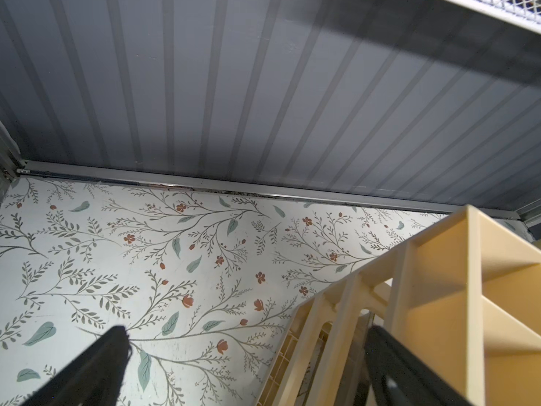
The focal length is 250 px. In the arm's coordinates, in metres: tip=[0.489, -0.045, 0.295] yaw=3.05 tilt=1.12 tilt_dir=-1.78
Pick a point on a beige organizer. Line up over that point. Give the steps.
Beige organizer: at (462, 272)
Where the gripper would land: (193, 376)
Gap right in the picture ~ 0.126 m
Gap up in the picture ~ 0.035 m
Picture right, in the arm's axes = (cos(yaw), sin(yaw)) = (cos(3.05), sin(3.05)) = (-0.996, 0.091)
Picture up, in the arm's axes = (-sin(yaw), cos(yaw)) = (-0.091, -0.996)
Move = gap right * picture right + gap up * picture up = 0.126 * (-0.996, 0.091) + 0.035 * (-0.091, -0.996) = (-0.129, -0.023) m
New position = tip + move = (0.489, -0.045) + (-0.129, -0.023) = (0.360, -0.068) m
Length of the move = sqrt((-0.129)**2 + (-0.023)**2) = 0.131 m
Lined up already (within 0.02 m)? 0.131 >= 0.02, so no
